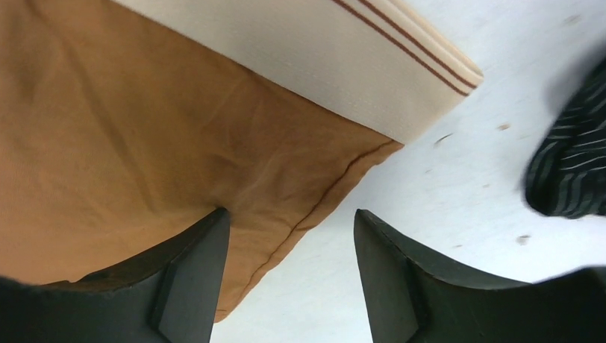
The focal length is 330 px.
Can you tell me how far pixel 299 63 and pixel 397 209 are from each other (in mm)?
102

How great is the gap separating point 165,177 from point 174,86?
41mm

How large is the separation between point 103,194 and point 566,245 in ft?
1.067

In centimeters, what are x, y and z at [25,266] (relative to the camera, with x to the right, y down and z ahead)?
(-13.2, 4.5, 14.9)

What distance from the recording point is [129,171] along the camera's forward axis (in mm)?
126

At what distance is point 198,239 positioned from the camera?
97 mm

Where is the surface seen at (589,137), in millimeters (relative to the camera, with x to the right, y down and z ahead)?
(124, -15, 141)

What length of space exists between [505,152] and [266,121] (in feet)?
0.383

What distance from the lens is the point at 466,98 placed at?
0.414 ft

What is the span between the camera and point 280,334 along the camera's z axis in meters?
0.286

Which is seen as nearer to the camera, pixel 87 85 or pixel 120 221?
pixel 87 85

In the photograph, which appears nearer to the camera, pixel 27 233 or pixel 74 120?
pixel 74 120

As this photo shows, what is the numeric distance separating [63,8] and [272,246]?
133 mm

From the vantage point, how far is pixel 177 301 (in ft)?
0.261

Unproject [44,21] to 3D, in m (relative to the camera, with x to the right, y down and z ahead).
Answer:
(-0.072, -0.042, 0.087)

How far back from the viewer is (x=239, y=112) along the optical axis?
116 millimetres

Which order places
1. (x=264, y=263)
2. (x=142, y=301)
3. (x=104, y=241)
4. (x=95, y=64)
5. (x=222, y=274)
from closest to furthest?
(x=142, y=301) < (x=95, y=64) < (x=222, y=274) < (x=104, y=241) < (x=264, y=263)

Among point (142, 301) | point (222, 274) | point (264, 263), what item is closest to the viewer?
point (142, 301)

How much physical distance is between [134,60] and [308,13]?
56 millimetres

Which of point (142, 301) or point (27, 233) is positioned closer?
point (142, 301)

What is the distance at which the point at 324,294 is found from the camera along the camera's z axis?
24.0cm

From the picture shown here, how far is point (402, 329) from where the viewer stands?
0.259 feet

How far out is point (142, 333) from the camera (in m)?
0.063
